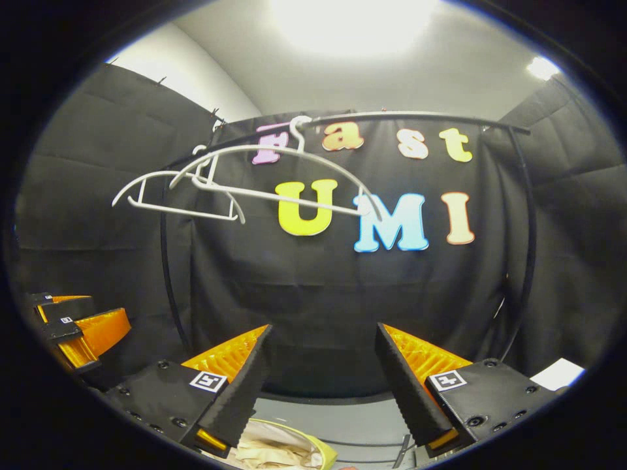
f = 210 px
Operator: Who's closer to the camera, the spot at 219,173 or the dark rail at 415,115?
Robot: the dark rail at 415,115
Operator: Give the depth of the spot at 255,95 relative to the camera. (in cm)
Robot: 215.6 centimetres
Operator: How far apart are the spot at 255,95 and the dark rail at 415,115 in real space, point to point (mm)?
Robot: 2853 millimetres
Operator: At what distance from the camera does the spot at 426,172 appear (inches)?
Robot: 36.1 inches
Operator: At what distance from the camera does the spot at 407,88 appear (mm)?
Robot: 1762 millimetres
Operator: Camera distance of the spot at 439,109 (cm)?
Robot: 197.2 centimetres
